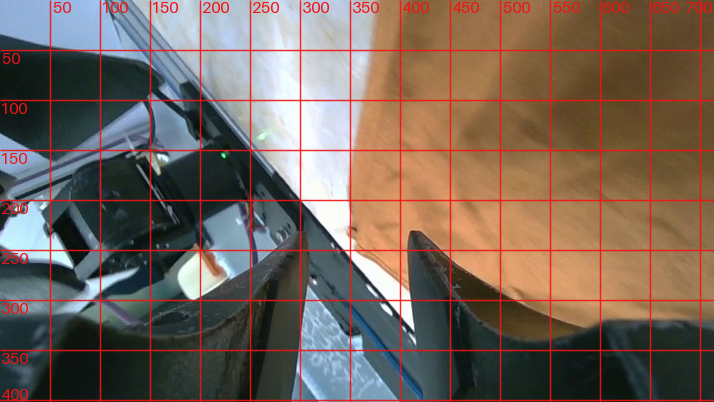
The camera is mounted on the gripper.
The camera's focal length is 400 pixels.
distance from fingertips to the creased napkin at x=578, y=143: 8.0 cm
